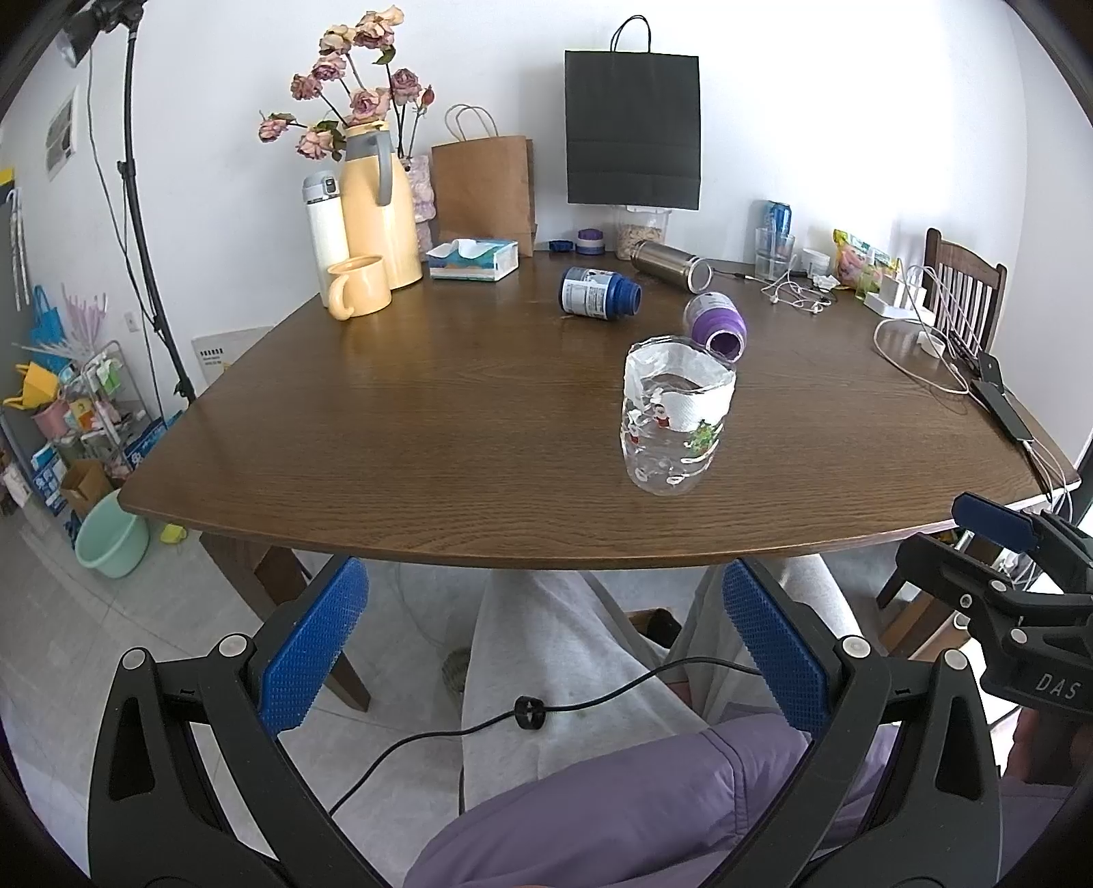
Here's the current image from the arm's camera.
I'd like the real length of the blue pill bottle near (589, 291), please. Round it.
0.10m.
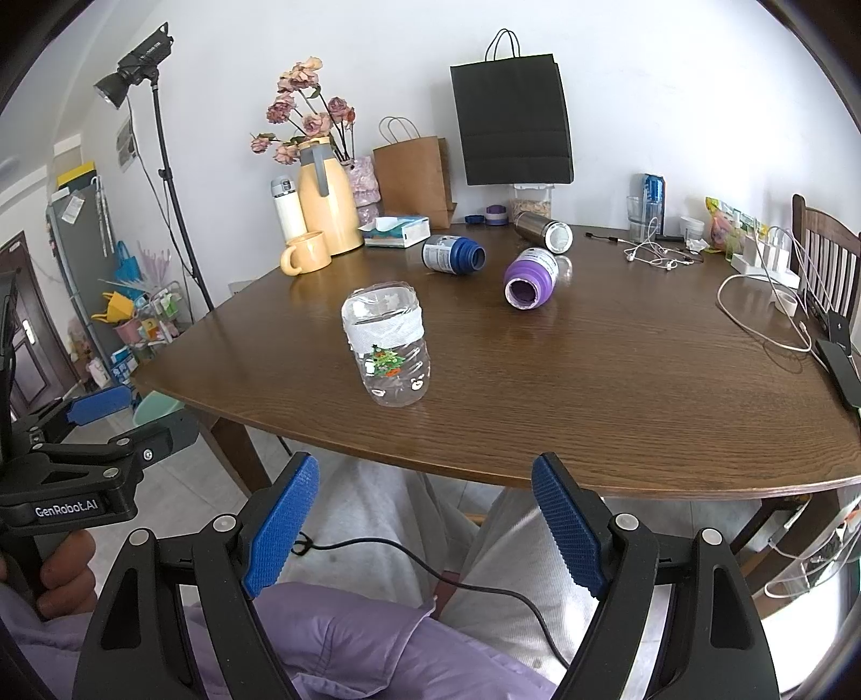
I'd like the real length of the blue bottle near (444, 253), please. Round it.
0.10m.
